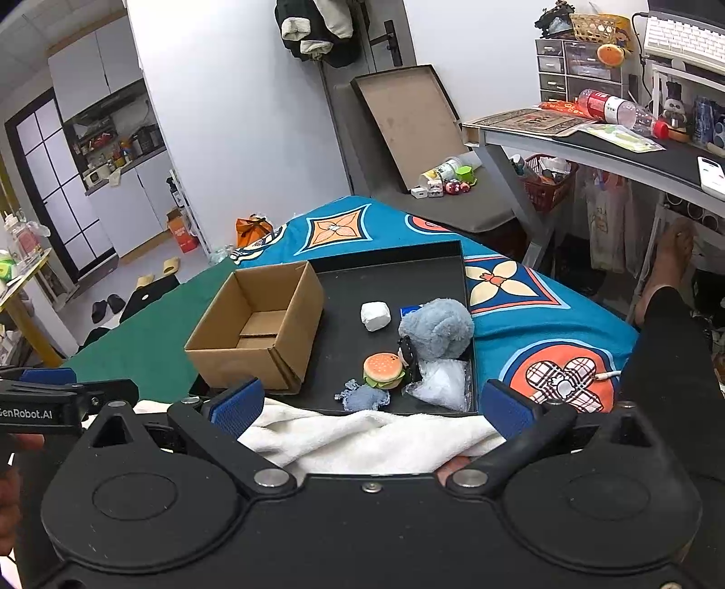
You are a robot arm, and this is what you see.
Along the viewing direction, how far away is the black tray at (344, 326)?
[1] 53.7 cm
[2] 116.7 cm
1
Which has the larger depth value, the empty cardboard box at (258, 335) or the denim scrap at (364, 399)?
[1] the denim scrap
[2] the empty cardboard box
2
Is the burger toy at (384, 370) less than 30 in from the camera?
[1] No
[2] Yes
2
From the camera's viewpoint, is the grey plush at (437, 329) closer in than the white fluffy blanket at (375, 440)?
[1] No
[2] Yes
1
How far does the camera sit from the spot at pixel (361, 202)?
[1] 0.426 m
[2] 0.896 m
2
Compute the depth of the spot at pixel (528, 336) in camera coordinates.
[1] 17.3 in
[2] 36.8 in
1
